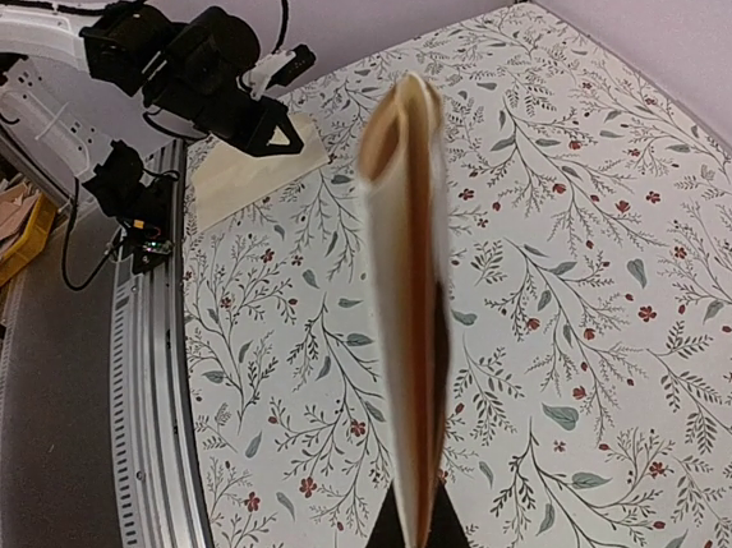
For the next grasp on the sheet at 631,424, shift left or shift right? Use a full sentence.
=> The lateral correction needed for the sheet at 631,424 is to the right.
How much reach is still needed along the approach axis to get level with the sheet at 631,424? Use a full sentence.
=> The fingertips would come level with the sheet at 631,424 after a forward move of 167 mm.
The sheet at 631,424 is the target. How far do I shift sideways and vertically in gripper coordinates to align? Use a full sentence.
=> In the gripper frame, pointing the fingers straight at the sheet at 631,424 calls for a shift of 185 mm right and 168 mm down.
